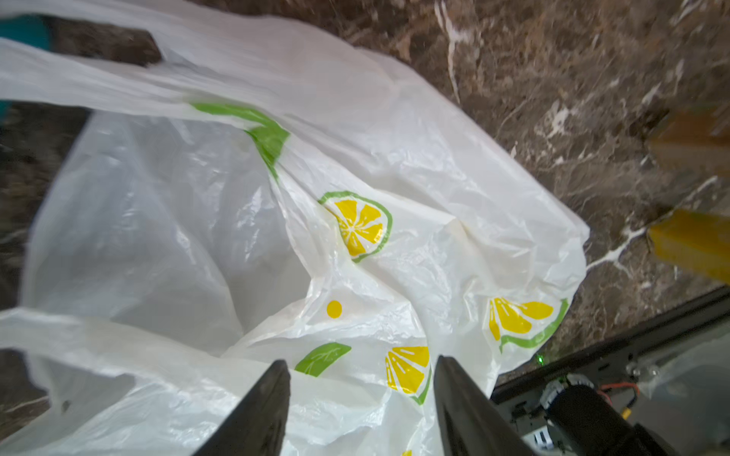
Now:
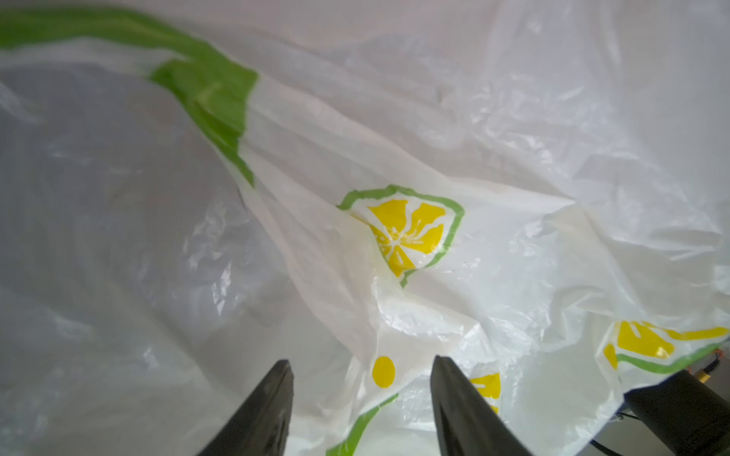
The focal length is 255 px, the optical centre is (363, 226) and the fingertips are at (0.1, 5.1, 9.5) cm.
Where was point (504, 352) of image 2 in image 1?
[431, 333]
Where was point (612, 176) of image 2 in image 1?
[469, 202]
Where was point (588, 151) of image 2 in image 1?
[453, 185]
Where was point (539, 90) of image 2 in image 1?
[422, 152]
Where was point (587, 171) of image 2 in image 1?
[456, 198]
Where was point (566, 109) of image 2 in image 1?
[437, 161]
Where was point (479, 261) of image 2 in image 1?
[406, 255]
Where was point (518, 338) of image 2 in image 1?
[442, 324]
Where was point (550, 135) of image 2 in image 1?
[432, 176]
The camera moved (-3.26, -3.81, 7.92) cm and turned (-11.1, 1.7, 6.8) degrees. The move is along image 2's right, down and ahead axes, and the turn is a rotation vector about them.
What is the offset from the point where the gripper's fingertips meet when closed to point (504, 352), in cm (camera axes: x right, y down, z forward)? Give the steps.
Same point in image 1: (431, 333)
Lens distortion: small
With the camera's turn undone = (431, 333) rotated by (11.1, -1.7, -6.8) degrees = (428, 271)
Parallax in y = 271 - 352 = -81 px
Pixels from centre = 271 - 226 = 45 px
Depth = (focal length × move down - pixels from centre × move ahead) / parallax = (255 × (-3.81) - 45 × 7.92) / (-81) = (-971.55 - 356.4) / (-81) = -1327.95 / (-81) = 16.4 cm
Right of the camera ≈ 9.0 cm
Down from the camera ≈ 7.6 cm
Offset = (right, down, depth) - fingertips = (9.0, 7.6, 16.4) - (0.1, 5.1, 9.5) = (8.9, 2.5, 6.9) cm
Between the fingers? no
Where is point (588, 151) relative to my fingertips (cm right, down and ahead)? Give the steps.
Same point in image 1: (453, 185)
Lens distortion: small
With the camera's turn undone = (453, 185) rotated by (11.1, -1.7, -6.8) degrees = (441, 122)
Parallax in x = 441 - 588 = -147 px
Pixels from centre = 441 - 363 = 78 px
Depth = (focal length × move right - pixels from centre × move ahead) / parallax = (255 × (-3.26) - 78 × 7.92) / (-147) = (-831.3 - 617.76) / (-147) = -1449.06 / (-147) = 9.9 cm
Right of the camera ≈ 8.7 cm
Down from the camera ≈ -2.7 cm
Offset = (right, down, depth) - fingertips = (8.7, -2.7, 9.9) - (0.1, 5.1, 9.5) = (8.6, -7.8, 0.4) cm
Between the fingers? no
